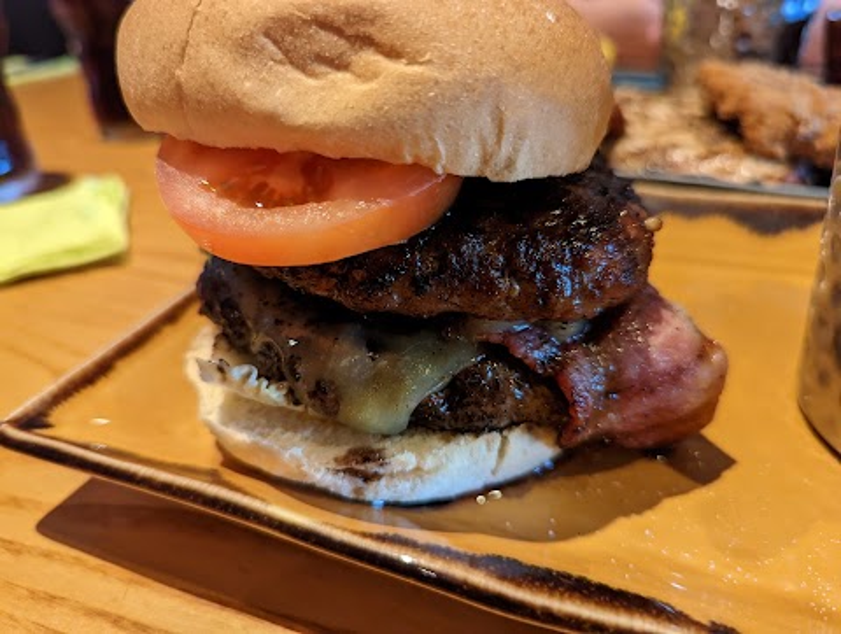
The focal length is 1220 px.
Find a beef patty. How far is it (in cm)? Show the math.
Position in the image: (505, 256)
Opposite edges: (263, 274), (649, 232)
Apparent size = √((649 − 263)² + (274 − 232)²) = 388 px
Actual size ≈ 9.2 cm
Distance from the camera = focal length × actual size ÷ apparent size = 1220 × 9.2 ÷ 388 = 28.9 cm
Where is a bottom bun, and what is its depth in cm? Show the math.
Position in the image: (353, 447)
Opposite edges: (202, 408), (545, 464)
Apparent size = √((545 − 202)² + (464 − 408)²) = 348 px
Actual size ≈ 8.6 cm
Distance from the camera = focal length × actual size ÷ apparent size = 1220 × 8.6 ÷ 348 = 30.1 cm
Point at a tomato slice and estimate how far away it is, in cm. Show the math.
Position in the image: (295, 204)
Opposite edges: (162, 197), (445, 207)
Apparent size = √((445 − 162)² + (207 − 197)²) = 283 px
Actual size ≈ 6.7 cm
Distance from the camera = focal length × actual size ÷ apparent size = 1220 × 6.7 ÷ 283 = 28.9 cm
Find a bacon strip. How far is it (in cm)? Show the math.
Position in the image: (631, 375)
Opposite edges: (494, 340), (722, 380)
Apparent size = √((722 − 494)² + (380 − 340)²) = 231 px
Actual size ≈ 5.7 cm
Distance from the camera = focal length × actual size ÷ apparent size = 1220 × 5.7 ÷ 231 = 30.1 cm
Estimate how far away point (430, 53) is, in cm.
27.2
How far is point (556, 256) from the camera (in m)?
0.287
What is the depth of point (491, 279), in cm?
28.9
